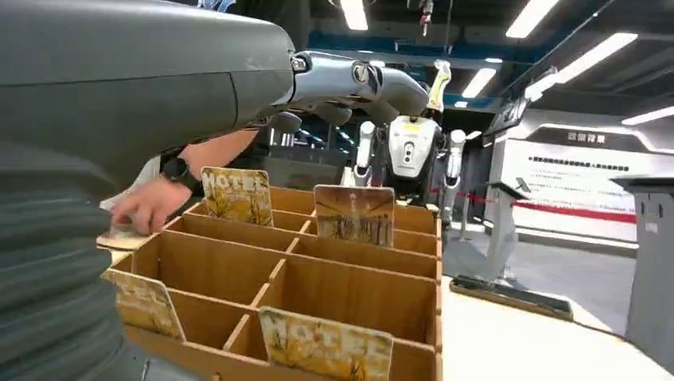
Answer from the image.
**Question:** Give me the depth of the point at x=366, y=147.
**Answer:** 2.10 metres

